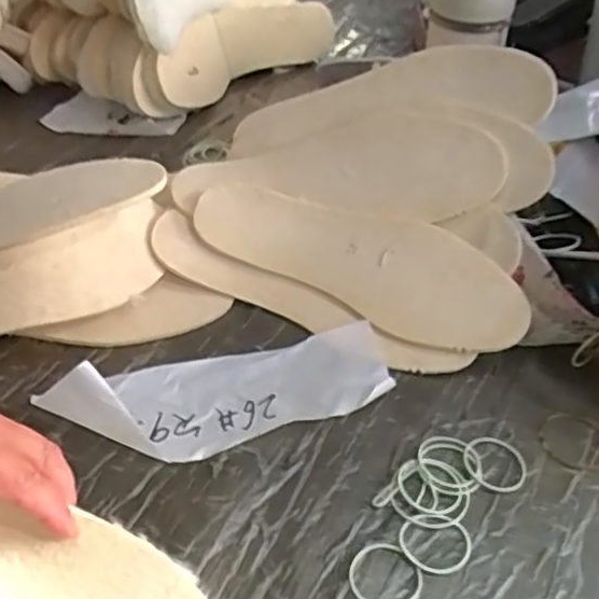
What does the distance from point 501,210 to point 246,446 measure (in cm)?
27.2

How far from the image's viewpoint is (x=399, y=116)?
579 mm

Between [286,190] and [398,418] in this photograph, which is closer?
[398,418]

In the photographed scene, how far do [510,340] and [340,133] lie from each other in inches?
9.49

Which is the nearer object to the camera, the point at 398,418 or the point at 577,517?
the point at 577,517

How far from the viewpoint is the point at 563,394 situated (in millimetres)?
493

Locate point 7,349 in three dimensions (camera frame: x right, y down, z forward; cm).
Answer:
(-22.0, 3.8, 52.2)

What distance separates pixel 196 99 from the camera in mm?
769

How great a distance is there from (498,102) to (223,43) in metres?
0.415

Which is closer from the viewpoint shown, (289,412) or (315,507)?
(315,507)

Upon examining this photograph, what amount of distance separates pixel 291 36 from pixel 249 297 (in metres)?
0.421

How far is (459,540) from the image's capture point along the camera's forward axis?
410mm

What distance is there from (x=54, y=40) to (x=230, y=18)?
0.199m

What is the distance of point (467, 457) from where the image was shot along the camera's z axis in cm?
45.4

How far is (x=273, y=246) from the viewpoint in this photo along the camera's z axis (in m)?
0.564

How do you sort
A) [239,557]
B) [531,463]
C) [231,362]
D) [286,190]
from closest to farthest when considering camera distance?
[239,557], [531,463], [231,362], [286,190]

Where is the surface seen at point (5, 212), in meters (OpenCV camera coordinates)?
(-0.198, -0.058, 0.473)

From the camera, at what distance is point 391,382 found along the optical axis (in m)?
0.488

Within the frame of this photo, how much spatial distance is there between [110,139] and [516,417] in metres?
0.518

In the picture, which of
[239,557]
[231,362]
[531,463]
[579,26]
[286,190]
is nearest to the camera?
[239,557]

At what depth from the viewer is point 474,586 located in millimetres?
390

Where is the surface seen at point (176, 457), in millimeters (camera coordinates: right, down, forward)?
(-81, 105, 454)

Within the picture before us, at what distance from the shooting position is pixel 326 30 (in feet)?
2.759
